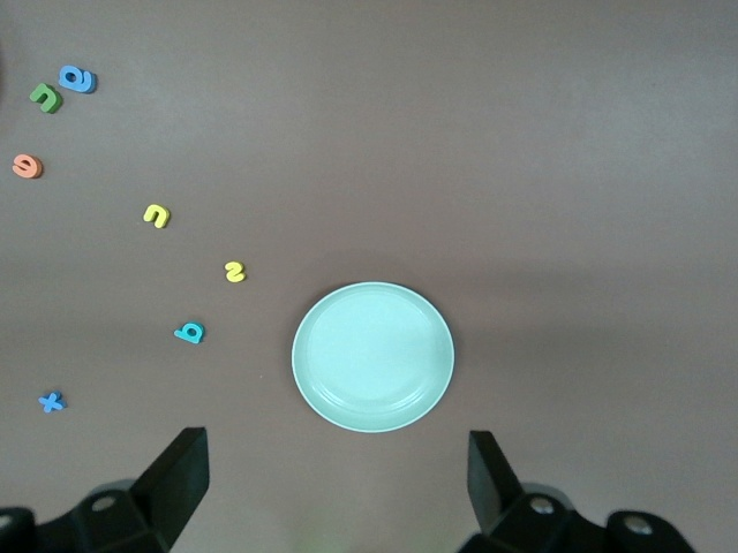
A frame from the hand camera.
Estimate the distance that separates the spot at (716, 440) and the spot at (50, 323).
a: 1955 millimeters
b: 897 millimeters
b
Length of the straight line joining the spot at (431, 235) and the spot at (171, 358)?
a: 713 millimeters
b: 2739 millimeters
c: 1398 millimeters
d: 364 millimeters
d
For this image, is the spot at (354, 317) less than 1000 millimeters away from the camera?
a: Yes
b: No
a
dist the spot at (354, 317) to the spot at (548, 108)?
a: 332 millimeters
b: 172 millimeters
a
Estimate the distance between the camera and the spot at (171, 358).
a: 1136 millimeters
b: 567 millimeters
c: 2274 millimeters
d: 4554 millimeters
b
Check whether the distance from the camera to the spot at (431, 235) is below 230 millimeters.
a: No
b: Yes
a
